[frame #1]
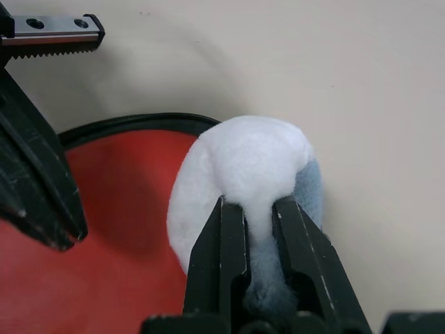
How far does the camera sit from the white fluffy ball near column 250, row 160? 3.4 inches.
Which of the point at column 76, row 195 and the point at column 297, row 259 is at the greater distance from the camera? The point at column 76, row 195.
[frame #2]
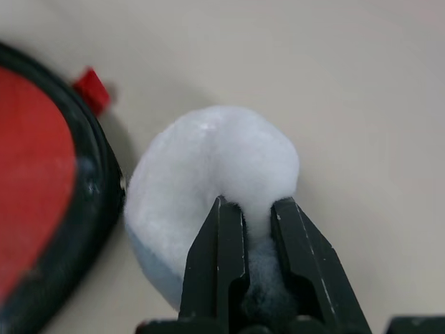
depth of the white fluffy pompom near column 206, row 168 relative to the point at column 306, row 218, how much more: 1.0 inches.
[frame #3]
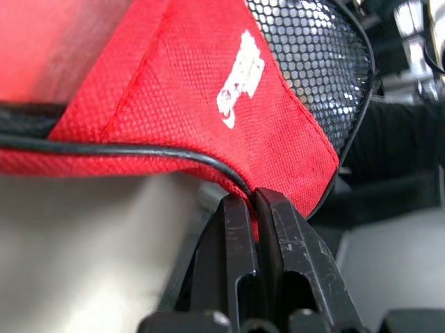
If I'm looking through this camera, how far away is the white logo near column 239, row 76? 4.4 inches.
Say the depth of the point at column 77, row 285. 3.9 inches.
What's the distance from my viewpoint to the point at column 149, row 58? 2.8 inches.
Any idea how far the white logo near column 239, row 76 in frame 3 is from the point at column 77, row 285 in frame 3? 4.0 inches.
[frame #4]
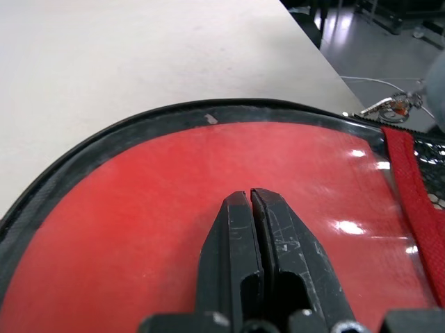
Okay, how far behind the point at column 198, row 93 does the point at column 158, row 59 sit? 1.5 inches.
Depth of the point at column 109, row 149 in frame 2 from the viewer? 6.4 inches.
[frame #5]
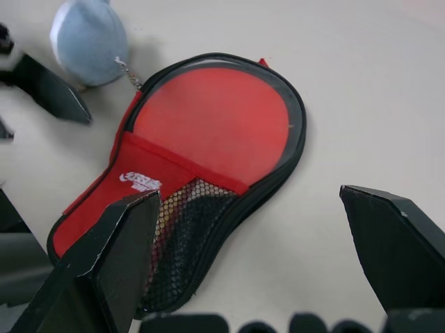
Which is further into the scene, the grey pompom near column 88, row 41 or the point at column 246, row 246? The grey pompom near column 88, row 41.
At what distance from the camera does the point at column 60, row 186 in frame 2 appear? 5.8 inches.
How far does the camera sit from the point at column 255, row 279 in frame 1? 2.8 inches.
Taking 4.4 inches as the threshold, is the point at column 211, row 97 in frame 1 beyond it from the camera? Yes.
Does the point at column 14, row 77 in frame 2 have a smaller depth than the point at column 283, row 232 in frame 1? No.
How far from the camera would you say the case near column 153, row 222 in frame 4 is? 4.3 inches.
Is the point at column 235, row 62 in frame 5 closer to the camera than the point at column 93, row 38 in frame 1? No.
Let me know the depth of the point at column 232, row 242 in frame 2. 2.7 inches.
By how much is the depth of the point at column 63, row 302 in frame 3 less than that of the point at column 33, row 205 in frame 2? 1.9 inches.
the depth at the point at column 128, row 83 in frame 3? 2.6 inches.
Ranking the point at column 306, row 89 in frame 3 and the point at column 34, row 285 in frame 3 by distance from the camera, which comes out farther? The point at column 306, row 89 in frame 3.
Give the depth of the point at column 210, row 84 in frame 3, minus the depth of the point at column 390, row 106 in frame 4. -2.7 inches.
